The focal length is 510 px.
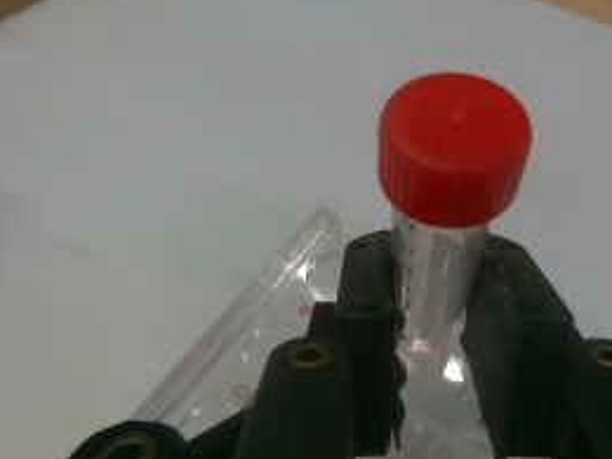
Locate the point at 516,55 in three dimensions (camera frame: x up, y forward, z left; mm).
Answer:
(100, 282, -121)

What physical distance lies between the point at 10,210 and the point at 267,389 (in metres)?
0.224

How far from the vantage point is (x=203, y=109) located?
0.911 feet

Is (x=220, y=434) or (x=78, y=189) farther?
(x=78, y=189)

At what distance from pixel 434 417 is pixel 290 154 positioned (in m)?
0.141

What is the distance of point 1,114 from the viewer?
0.287m

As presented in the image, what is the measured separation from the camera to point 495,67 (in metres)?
0.278

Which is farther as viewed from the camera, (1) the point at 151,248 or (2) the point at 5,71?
(2) the point at 5,71

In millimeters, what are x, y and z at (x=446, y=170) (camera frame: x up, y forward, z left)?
(6, 50, -14)

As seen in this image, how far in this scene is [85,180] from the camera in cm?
25.5

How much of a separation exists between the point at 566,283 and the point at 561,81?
130 millimetres

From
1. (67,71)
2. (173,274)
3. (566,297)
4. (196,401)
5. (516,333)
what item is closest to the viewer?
(516,333)

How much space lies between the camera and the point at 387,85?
0.276 m

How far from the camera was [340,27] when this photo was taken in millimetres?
310

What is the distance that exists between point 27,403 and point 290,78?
0.635ft

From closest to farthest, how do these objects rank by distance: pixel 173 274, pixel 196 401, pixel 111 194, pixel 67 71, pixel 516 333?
pixel 516 333 → pixel 196 401 → pixel 173 274 → pixel 111 194 → pixel 67 71

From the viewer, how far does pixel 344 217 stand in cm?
22.8

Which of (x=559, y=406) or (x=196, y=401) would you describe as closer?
(x=559, y=406)

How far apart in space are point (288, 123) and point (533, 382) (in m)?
0.214

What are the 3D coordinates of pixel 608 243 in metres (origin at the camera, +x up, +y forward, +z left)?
(-0.006, 0.205, -0.131)

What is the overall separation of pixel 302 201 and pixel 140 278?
7.5 centimetres

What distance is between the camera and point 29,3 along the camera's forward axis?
13.45 inches

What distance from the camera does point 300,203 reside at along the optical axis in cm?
23.6
